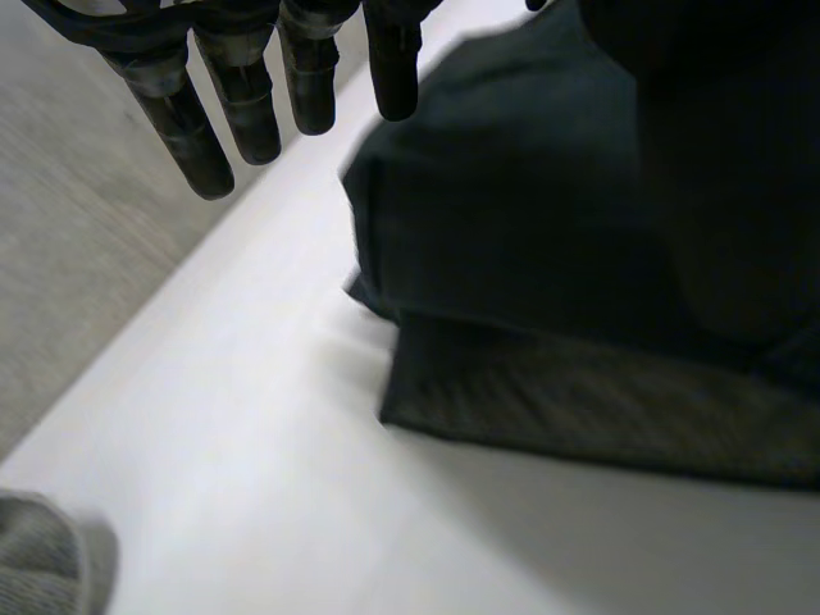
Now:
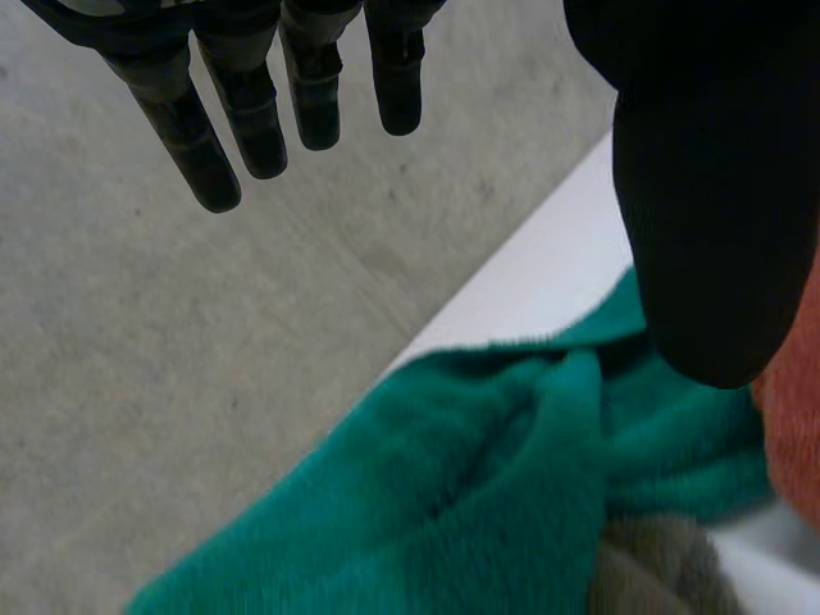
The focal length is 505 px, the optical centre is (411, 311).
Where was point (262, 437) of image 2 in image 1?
[1, 388]
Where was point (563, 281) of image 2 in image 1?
[282, 226]
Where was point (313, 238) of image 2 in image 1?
[29, 170]
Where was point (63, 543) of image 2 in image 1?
out of view
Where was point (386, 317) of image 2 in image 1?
[138, 252]
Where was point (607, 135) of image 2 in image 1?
hidden
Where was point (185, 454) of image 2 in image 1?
out of view
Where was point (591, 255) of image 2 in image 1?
[309, 199]
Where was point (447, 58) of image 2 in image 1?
out of view
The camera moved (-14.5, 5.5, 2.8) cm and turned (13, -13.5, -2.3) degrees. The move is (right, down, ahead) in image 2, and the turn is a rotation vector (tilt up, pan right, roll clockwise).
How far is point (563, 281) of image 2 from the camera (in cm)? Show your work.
In image 1: (282, 226)
Lens distortion: small
Corrected for the turn = (282, 226) rotated by (-13, 13.5, 2.3) degrees = (406, 340)
Shift in x = 406 - 563 = -157 px
Pixels from centre = 406 - 411 = -5 px
Depth = (focal length × move right - pixels from centre × move ahead) / shift = (505 × (-14.5) - (-5) × 2.8) / (-157) = (-7322.5 - (-14)) / (-157) = -7308.5 / (-157) = 46.6 cm
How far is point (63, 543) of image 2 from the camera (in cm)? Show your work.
In image 1: out of view, so can't triangulate
Estimated depth ≈ 49.6 cm
